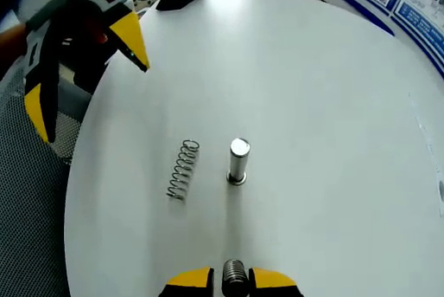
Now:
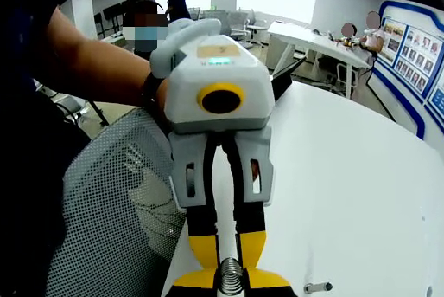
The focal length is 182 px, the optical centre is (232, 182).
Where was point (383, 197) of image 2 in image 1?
[341, 60]
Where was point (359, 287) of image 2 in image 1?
[336, 170]
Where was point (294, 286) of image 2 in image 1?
[207, 175]
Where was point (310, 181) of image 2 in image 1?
[222, 48]
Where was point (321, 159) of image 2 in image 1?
[239, 29]
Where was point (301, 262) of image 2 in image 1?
[212, 137]
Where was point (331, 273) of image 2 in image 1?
[273, 147]
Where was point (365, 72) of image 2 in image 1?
out of view
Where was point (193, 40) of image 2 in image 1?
out of view
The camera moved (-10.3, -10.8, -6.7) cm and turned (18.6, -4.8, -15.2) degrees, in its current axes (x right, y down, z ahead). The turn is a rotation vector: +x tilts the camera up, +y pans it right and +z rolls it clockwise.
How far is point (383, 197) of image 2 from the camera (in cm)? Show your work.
Match in image 1: (341, 60)
Lens distortion: too large to triangulate
Depth ≈ 31.2 cm
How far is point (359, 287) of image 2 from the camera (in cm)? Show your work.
Match in image 1: (336, 170)
Lens distortion: too large to triangulate
Depth ≈ 21.1 cm
